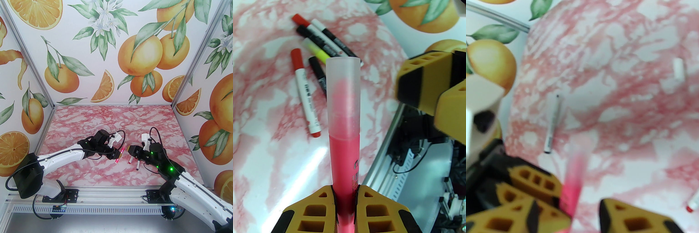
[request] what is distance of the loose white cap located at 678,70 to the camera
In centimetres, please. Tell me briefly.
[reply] 23.3 cm.
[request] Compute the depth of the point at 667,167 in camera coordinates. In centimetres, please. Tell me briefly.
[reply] 23.1 cm, roughly.
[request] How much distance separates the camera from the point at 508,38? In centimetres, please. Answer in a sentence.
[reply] I'd say 78.8 cm.
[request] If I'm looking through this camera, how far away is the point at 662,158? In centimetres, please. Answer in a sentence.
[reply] It's about 24.1 cm away.
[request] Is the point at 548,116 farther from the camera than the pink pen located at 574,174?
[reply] yes
